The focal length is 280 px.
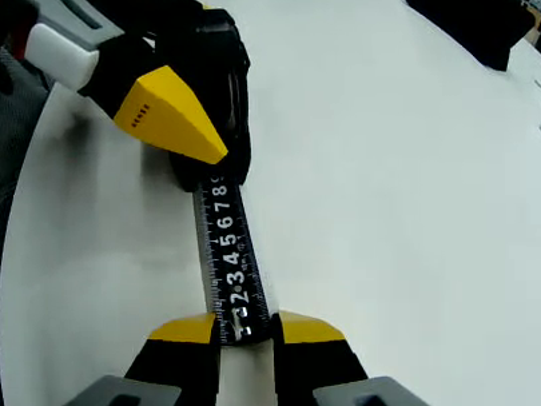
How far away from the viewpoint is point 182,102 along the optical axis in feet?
0.343

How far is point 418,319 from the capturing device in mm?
131

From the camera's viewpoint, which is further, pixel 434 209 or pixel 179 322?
pixel 434 209

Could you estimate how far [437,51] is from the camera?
0.293 meters

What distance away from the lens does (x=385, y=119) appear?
0.206m

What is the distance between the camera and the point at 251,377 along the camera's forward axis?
114 mm

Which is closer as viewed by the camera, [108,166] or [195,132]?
[195,132]

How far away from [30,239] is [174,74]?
5.56 inches

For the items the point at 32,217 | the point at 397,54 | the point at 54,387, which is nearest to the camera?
the point at 54,387

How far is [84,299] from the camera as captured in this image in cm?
12.2

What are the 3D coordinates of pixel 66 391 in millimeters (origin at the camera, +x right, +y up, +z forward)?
(-100, -103, 93)

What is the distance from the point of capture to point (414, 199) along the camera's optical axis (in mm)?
170

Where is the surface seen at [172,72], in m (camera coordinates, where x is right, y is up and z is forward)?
(-0.040, 0.054, 0.104)

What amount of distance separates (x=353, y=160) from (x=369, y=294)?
87 millimetres

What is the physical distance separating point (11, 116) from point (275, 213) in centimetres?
24.5

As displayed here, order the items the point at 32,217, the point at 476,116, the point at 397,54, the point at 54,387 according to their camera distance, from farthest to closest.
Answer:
1. the point at 397,54
2. the point at 476,116
3. the point at 32,217
4. the point at 54,387

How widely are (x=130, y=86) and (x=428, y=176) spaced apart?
19.1cm

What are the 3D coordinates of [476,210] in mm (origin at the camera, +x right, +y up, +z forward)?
(153, -9, 170)

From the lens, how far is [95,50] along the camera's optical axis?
0.082 meters

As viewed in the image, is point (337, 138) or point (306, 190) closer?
point (306, 190)

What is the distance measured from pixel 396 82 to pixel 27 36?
0.283m

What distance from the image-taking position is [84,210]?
14.8 centimetres

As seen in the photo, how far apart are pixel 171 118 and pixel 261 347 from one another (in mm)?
108
